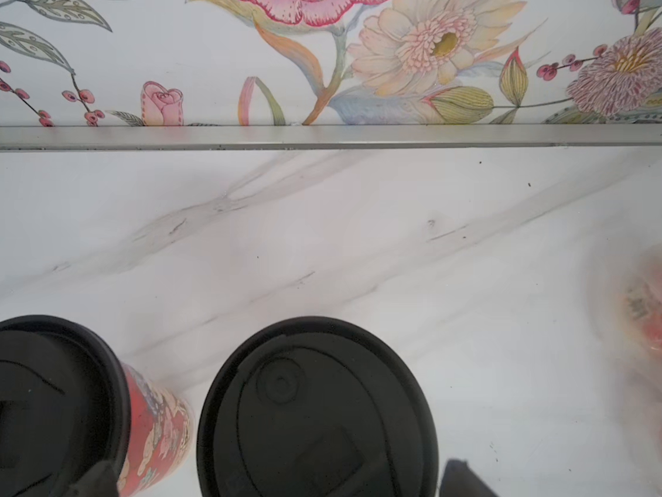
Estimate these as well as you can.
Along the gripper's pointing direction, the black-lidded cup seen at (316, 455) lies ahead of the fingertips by 1.2 inches.
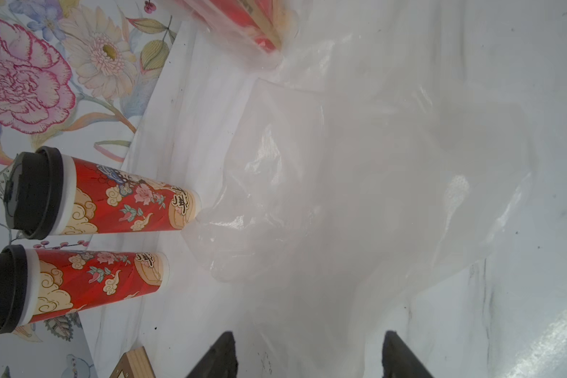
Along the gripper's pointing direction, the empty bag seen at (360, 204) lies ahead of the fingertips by 6.4 inches.
